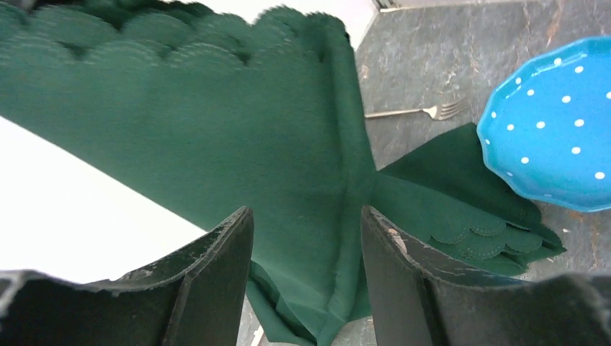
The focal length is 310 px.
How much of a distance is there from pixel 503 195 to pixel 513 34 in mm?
236

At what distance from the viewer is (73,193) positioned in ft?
1.502

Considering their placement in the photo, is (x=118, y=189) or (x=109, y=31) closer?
(x=109, y=31)

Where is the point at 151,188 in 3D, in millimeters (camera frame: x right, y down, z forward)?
(-96, 9, 187)

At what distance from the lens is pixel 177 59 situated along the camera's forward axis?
0.475ft

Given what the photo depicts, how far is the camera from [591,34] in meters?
0.362

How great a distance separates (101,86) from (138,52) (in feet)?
0.085

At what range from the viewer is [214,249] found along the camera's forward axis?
0.093m

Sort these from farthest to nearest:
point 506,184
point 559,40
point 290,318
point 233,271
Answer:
point 290,318 → point 559,40 → point 506,184 → point 233,271

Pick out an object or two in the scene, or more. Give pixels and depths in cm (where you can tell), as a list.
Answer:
- fork [421,112]: 47.1 cm
- cloth [216,130]

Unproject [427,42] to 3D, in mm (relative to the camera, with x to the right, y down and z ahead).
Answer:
(195, -218, 515)

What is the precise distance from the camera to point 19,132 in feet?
1.320

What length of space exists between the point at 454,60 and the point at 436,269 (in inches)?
18.76

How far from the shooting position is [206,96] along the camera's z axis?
160 mm

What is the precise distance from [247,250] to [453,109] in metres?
0.401

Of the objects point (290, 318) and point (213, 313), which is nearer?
point (213, 313)

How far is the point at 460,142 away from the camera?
0.398 meters

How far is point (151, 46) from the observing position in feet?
0.464
